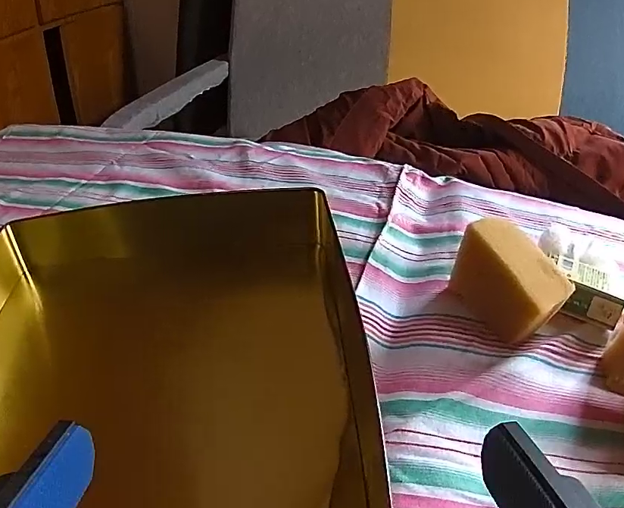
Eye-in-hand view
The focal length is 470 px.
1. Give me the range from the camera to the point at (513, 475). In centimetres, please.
about 8.8 centimetres
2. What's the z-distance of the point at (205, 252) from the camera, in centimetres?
about 37.3 centimetres
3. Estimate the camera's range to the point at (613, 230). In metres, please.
about 0.425 metres
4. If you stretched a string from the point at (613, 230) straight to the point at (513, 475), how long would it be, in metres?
about 0.444 metres
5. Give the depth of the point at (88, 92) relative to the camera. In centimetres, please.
about 119.9 centimetres
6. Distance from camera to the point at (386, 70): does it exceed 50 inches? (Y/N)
N
